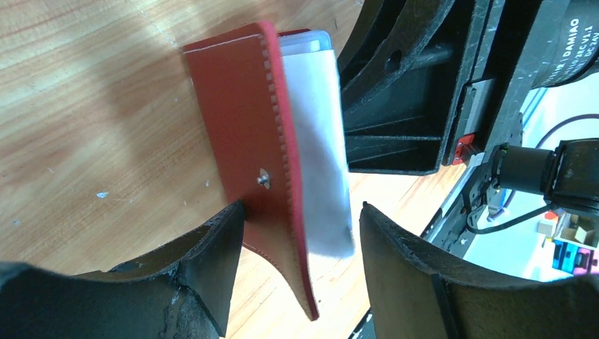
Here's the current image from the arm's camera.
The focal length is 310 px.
**Question:** the spot at <471, 320> vs the spot at <323, 197>, which is further away
Return JSON.
**Answer:** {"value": "spot at <323, 197>"}

**Question:** Determine whether the R-arm motor located at <572, 42> is located at a distance greater than 2.1 inches from the camera. Return JSON.
**Answer:** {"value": true}

**Question:** The card holder located at <241, 119> — depth in inches? Return JSON.
**Answer:** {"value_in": 4.8}

**Question:** Looking at this photo, what's the depth of the spot at <506, 145> in inches? Return JSON.
**Answer:** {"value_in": 16.9}

**Question:** What depth would a depth sensor at the camera report for the spot at <24, 147> in inches? Return JSON.
**Answer:** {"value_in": 4.4}

**Question:** Could you estimate how far the spot at <75, 110> is from the camera in inches? Return JSON.
**Answer:** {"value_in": 4.7}

**Question:** Answer this for the image: the spot at <428, 89> closer to the camera than the spot at <411, 306>? Return JSON.
**Answer:** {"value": false}

